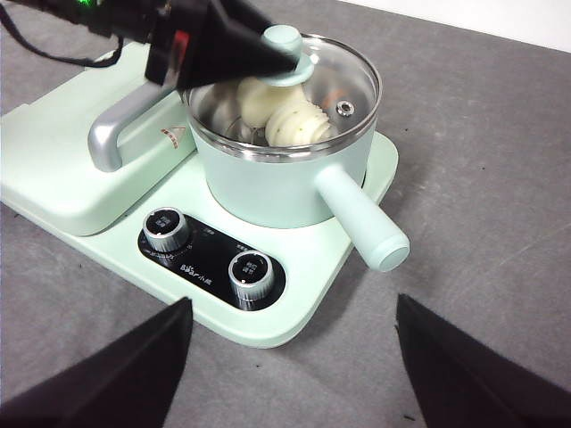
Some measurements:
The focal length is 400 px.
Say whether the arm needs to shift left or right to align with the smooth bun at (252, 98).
left
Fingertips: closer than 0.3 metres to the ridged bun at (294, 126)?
Yep
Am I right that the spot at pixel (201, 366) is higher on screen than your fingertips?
Nope
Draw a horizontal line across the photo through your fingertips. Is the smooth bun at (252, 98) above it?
Yep
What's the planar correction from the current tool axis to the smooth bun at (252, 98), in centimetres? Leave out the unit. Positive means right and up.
(-3.5, 3.8)
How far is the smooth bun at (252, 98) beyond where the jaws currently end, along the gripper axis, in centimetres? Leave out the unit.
26.2
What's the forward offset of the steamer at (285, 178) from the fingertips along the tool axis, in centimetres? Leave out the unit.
17.9
